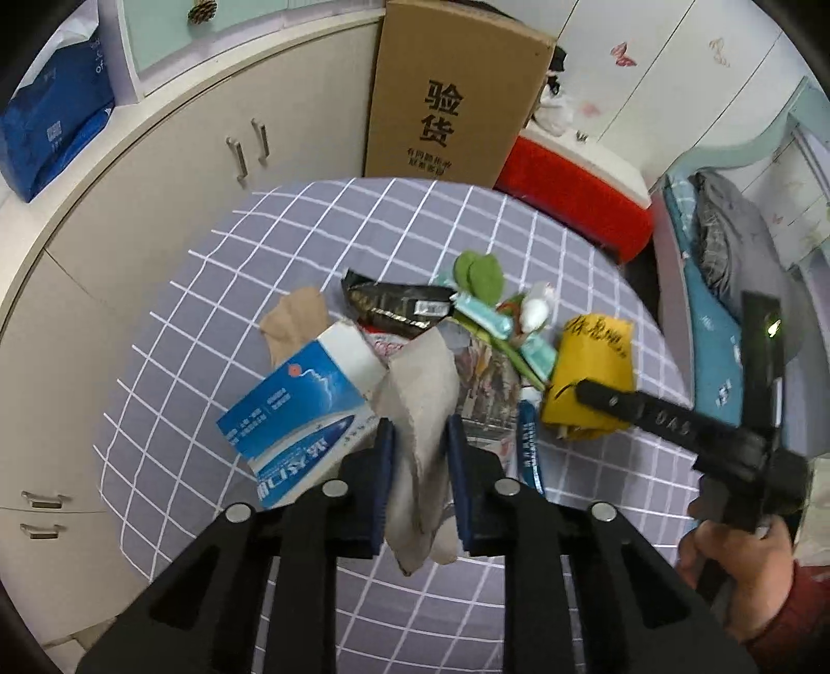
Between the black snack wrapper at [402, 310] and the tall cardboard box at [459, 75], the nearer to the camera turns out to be the black snack wrapper.
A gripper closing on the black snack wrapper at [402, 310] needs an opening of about 0.03 m.
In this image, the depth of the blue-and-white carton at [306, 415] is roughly 0.19 m.
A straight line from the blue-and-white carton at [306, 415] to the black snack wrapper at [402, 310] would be 0.09 m long.
